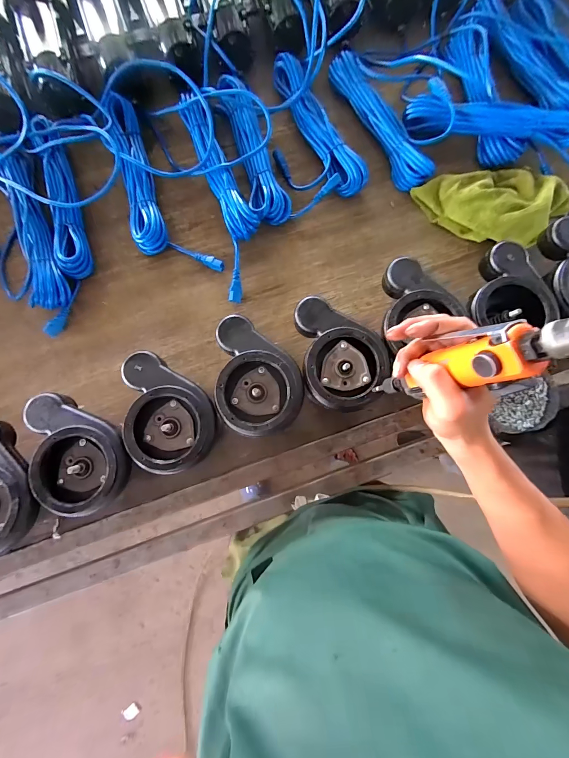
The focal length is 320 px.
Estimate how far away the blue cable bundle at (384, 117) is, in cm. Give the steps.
Edges: (331, 61), (421, 184)
Physical size ≈ 32.4 cm
Size in the image = √((421 − 331)² + (184 − 61)²) = 152 px
Distance = focal length × physical size / size in the image = 320 × 32.4 / 152 = 68.2 cm
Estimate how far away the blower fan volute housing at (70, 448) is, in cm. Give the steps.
Edges: (65, 395), (65, 518)
Physical size ≈ 16.2 cm
Size in the image = 518 − 395 = 123 px
Distance = focal length × physical size / size in the image = 320 × 16.2 / 123 = 42.1 cm
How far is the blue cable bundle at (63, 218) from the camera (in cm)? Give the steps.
Edges: (43, 117), (79, 280)
Physical size ≈ 33.5 cm
Size in the image = √((79 − 43)² + (280 − 117)²) = 167 px
Distance = focal length × physical size / size in the image = 320 × 33.5 / 167 = 64.2 cm
